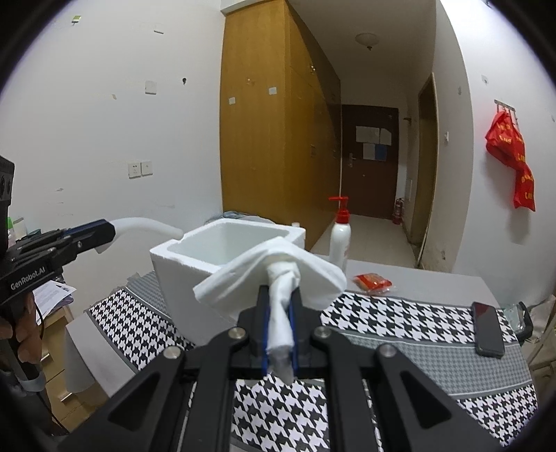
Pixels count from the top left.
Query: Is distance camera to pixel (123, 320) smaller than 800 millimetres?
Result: Yes.
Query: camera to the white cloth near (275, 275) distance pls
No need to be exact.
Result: 106 millimetres.
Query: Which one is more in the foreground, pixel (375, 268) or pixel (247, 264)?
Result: Pixel (247, 264).
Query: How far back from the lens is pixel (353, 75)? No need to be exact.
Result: 2774 millimetres.
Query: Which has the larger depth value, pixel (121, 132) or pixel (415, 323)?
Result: Pixel (121, 132).
